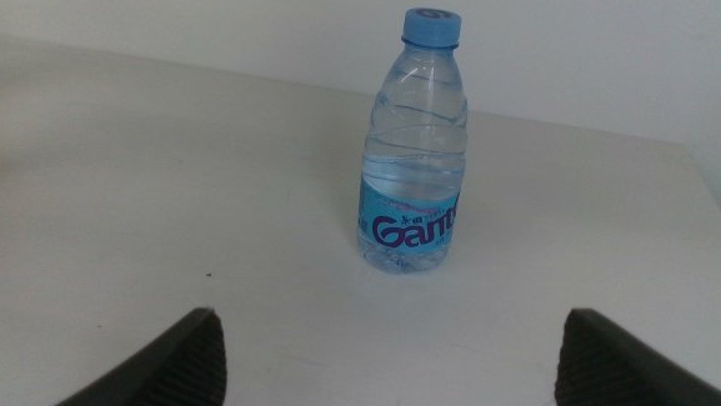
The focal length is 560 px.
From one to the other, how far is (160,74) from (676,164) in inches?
21.95

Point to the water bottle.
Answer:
[412,145]

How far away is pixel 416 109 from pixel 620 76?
36.6cm

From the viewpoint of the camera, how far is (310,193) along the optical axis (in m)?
0.450

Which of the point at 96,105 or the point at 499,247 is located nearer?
the point at 499,247

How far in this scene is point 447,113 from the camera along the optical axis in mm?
315

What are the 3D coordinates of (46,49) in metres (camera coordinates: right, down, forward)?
(-0.382, -0.187, 0.688)

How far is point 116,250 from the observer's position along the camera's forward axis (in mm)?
368

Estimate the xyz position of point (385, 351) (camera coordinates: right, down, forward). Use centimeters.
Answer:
(1.4, 8.2, 31.2)

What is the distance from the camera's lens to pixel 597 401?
10.1cm

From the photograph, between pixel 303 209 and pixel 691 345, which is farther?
pixel 303 209

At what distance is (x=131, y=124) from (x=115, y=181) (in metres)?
0.110

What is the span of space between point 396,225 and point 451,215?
0.124 ft

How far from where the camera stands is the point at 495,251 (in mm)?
402

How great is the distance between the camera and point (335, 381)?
0.291 meters

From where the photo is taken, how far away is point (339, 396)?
28.3cm

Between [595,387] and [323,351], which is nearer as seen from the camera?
[595,387]

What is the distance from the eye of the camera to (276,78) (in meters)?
0.661
